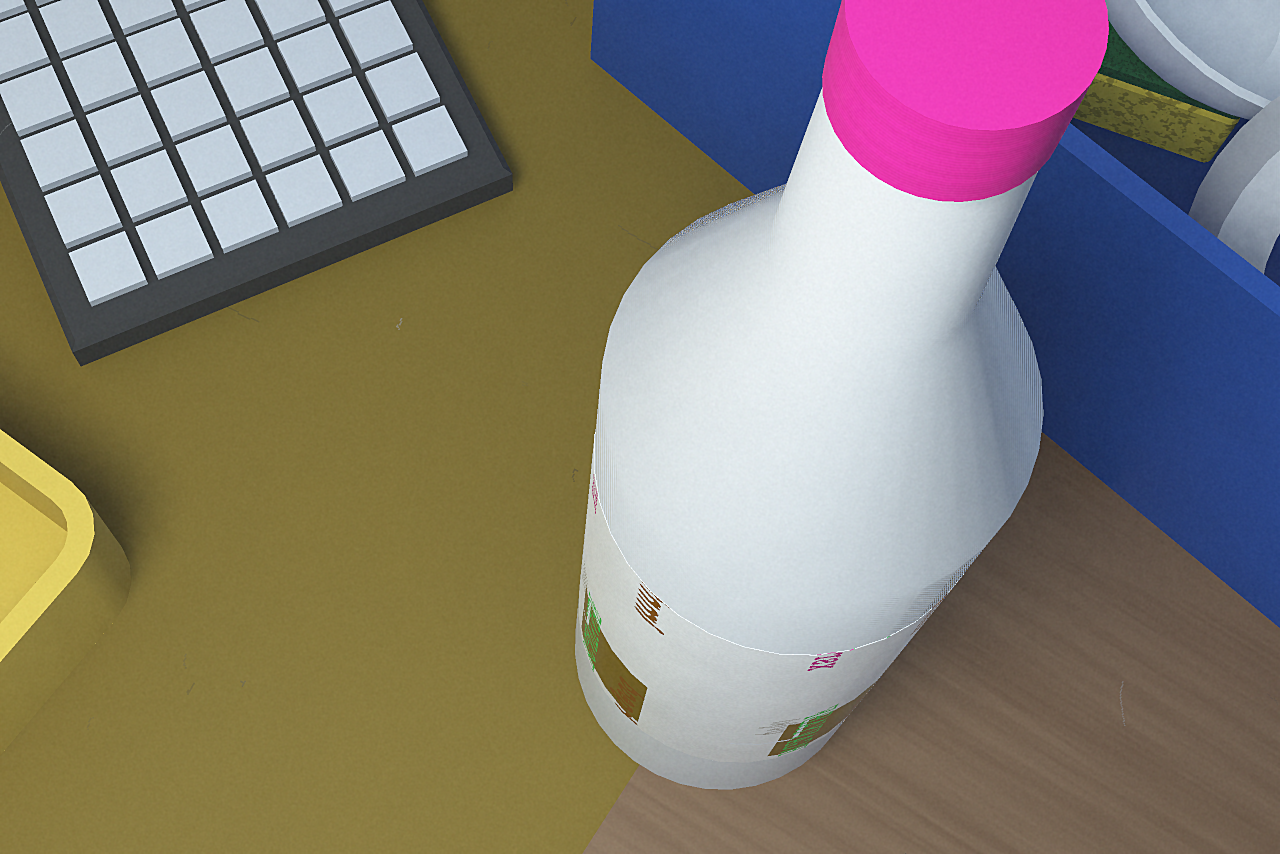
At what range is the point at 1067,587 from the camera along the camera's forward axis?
0.500 m

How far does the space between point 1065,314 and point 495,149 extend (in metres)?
0.167

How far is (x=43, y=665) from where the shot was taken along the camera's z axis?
1.503ft

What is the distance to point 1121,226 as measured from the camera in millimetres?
416

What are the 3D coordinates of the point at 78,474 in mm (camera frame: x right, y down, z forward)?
(-151, 13, 496)

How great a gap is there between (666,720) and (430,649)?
93mm

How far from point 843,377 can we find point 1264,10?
31.7 centimetres

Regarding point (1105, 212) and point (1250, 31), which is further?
point (1250, 31)

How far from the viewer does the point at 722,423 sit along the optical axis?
0.283 metres

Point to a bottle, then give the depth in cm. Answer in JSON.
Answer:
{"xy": [824, 395], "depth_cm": 26.8}

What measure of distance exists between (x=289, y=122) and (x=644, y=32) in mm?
103

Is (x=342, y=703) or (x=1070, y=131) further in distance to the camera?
(x=342, y=703)

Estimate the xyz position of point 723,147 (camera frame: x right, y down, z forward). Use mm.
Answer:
(24, -80, 529)

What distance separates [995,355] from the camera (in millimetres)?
279

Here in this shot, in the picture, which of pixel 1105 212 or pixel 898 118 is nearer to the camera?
pixel 898 118

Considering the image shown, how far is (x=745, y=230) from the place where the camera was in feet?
0.911

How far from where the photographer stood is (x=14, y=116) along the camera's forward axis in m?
0.514

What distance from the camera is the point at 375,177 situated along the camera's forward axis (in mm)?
513
